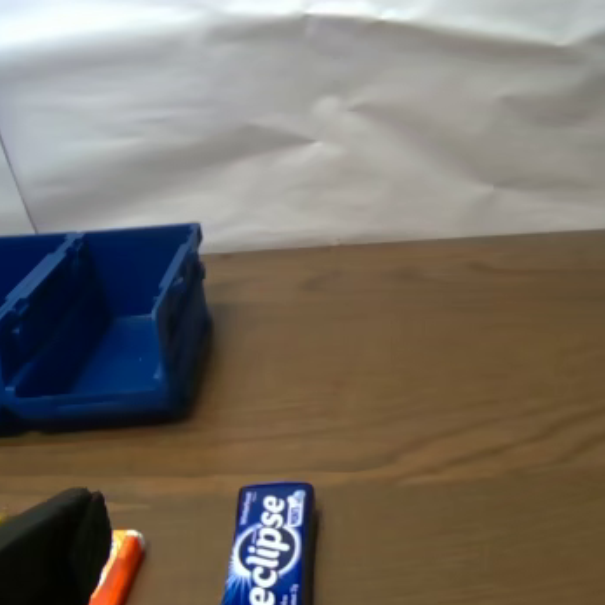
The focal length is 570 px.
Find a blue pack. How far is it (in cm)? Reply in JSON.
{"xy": [267, 595], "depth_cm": 24.6}
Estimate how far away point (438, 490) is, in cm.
32.0
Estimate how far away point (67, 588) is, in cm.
8.6
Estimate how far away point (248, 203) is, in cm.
57.0
